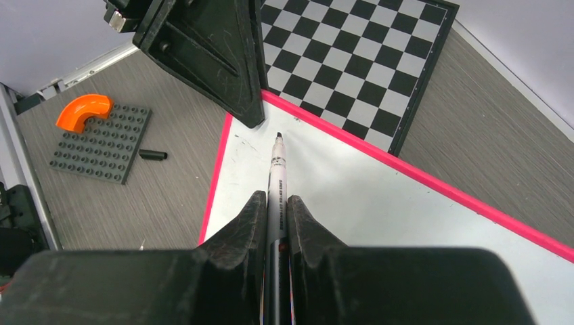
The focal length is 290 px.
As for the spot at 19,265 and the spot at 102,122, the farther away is the spot at 102,122.
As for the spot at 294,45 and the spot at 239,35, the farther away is the spot at 294,45.
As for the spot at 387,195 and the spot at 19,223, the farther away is the spot at 19,223.
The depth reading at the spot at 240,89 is 183 mm.
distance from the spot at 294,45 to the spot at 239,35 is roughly 330 mm
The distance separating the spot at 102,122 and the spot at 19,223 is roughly 188 mm.
